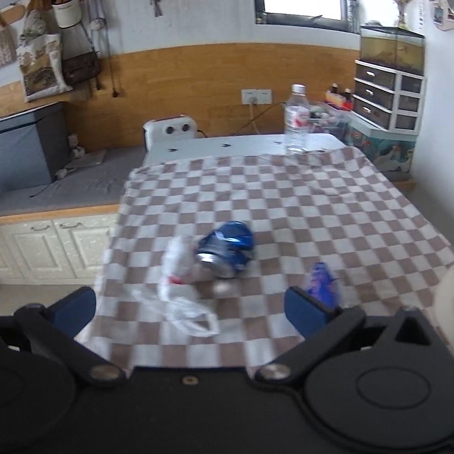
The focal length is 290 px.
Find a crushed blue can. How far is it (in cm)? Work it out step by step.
Location: (226, 248)
Opposite edges: (213, 231), (243, 270)
Size in pixels = sqrt((243 - 213)^2 + (270 - 231)^2) = 49 px
Actual size: about 7.8 cm
Depth = focal length * actual size / size in pixels = 290 * 7.8 / 49 = 46.2 cm
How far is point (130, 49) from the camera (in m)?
1.290
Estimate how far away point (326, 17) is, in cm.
122.7
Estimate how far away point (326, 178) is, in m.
0.687
